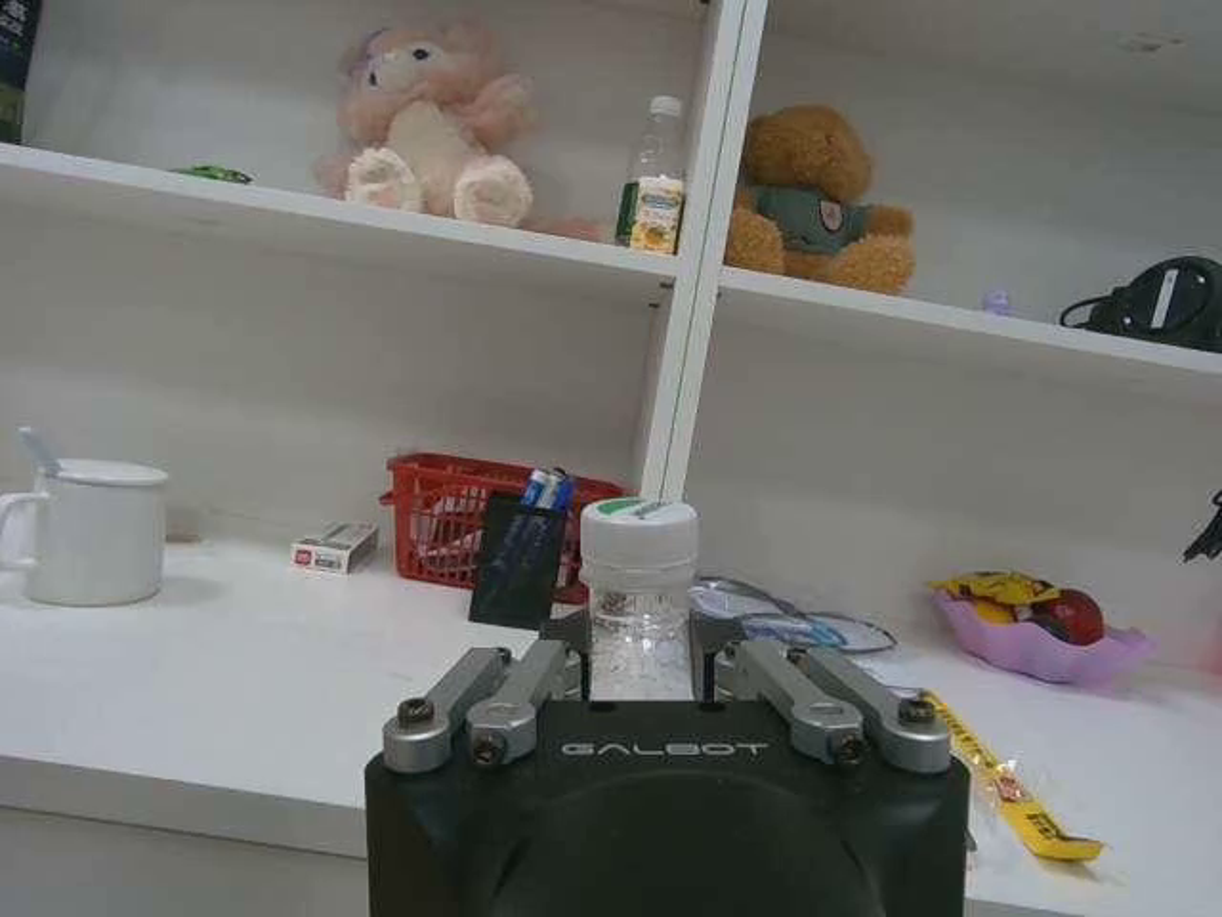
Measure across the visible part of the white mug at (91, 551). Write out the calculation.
Physical size ≈ 10.8 cm
Opposite edges: (90, 607), (94, 462)
Size in the image = sqrt((94 - 90)^2 + (607 - 462)^2) = 145 px
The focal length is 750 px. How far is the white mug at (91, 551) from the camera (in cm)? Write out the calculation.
Distance = focal length * physical size / size in the image = 750 * 10.8 / 145 = 55.9 cm
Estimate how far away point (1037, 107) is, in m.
0.887
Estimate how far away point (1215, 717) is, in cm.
73.9
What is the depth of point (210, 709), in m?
0.421
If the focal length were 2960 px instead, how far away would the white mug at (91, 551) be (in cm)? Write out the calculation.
Distance = focal length * physical size / size in the image = 2960 * 10.8 / 145 = 220.5 cm
